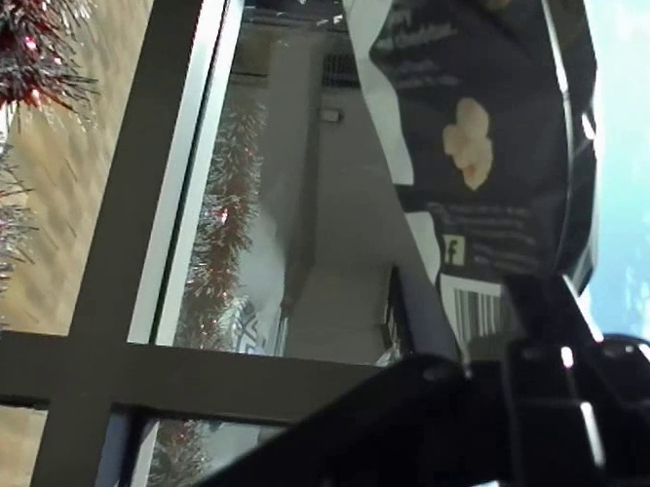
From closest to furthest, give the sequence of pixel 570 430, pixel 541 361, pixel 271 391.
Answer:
pixel 570 430 → pixel 541 361 → pixel 271 391

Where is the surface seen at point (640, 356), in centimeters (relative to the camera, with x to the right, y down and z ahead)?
(5.5, 2.0, 12.0)

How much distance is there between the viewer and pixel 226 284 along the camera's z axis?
92.7cm

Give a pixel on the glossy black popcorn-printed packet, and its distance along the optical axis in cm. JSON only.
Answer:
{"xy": [485, 74], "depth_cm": 14.0}

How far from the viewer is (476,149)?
147mm

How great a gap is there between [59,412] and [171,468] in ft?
0.602

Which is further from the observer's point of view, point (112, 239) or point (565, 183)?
point (112, 239)

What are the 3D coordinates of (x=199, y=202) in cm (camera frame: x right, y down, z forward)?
(-12.6, -4.2, 74.7)

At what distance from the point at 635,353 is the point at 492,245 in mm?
41

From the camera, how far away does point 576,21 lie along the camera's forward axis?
5.17 inches

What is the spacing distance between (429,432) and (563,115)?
0.067 metres

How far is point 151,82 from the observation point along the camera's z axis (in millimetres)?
658

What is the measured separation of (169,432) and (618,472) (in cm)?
63.1

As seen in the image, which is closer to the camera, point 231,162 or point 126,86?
point 126,86

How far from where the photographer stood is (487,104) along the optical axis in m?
0.142

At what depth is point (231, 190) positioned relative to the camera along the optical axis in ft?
3.167

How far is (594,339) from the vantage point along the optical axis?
5.14 inches

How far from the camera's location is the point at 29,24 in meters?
0.425
